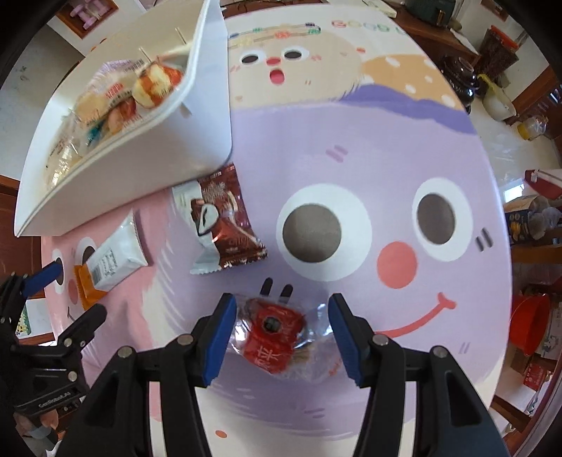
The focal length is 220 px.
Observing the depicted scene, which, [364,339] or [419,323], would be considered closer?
[364,339]

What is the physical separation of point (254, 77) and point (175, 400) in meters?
0.231

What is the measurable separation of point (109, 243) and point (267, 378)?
6.76 inches

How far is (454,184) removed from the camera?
0.131 m

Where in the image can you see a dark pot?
(460,81)

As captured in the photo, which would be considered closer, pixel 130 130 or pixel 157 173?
pixel 130 130

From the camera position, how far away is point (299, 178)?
0.480 ft

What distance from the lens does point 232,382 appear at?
0.142 m

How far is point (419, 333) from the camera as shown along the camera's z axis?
12.8cm

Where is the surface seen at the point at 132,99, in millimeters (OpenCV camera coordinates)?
(-109, -104, 102)

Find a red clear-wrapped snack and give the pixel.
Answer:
[277, 337]

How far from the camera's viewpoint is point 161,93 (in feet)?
0.322

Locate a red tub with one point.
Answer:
(530, 323)

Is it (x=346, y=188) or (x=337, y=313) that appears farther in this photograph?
(x=346, y=188)

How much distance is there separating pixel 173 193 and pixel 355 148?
0.143 m

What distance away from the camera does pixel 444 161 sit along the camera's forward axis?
133 mm

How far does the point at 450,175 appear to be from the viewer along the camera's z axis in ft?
0.431

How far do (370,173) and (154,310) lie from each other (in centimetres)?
20.4

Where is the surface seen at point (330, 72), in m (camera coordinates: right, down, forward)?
(0.045, -0.156, 0.149)

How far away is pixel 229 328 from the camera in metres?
0.098
